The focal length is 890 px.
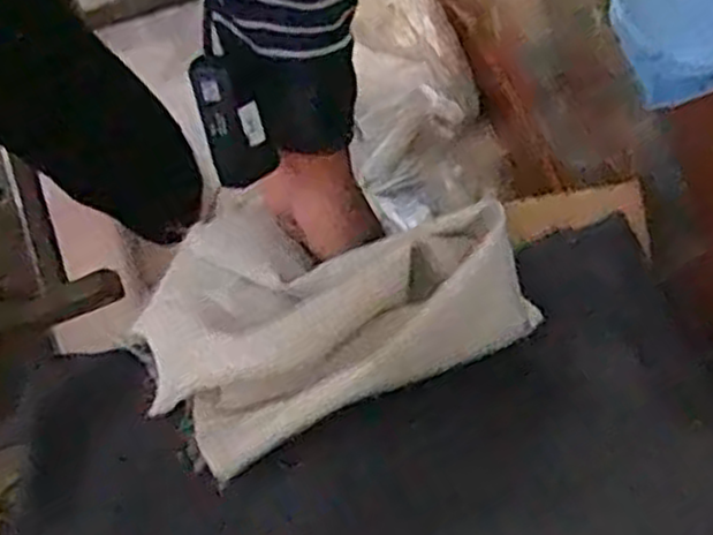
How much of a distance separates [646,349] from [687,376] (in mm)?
27

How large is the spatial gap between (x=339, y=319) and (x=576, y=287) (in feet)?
0.521

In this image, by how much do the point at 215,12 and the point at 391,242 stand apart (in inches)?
6.15

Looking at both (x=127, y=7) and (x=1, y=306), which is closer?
(x=1, y=306)

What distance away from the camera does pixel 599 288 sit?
0.550 metres

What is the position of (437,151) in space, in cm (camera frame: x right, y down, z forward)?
(8.3, -11.9, 91.6)

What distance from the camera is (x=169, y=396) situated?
512mm

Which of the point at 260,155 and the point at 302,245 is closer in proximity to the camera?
the point at 260,155

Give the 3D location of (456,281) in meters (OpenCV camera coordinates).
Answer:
(0.055, 0.008, 0.488)

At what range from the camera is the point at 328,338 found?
0.494m

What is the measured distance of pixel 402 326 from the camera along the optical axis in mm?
486

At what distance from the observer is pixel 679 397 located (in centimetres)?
51.9

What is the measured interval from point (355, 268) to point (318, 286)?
2.4 centimetres

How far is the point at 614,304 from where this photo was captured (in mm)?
546

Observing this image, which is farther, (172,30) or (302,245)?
(172,30)

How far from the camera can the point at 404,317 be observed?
487mm

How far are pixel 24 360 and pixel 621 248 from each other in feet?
2.158

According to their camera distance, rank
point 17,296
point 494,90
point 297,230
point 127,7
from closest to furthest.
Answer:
point 297,230 → point 494,90 → point 17,296 → point 127,7

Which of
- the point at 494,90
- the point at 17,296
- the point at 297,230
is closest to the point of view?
the point at 297,230

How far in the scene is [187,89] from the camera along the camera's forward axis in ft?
4.107

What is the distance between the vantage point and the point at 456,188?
908mm

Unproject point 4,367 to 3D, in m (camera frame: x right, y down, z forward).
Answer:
(-0.365, 0.103, 0.927)
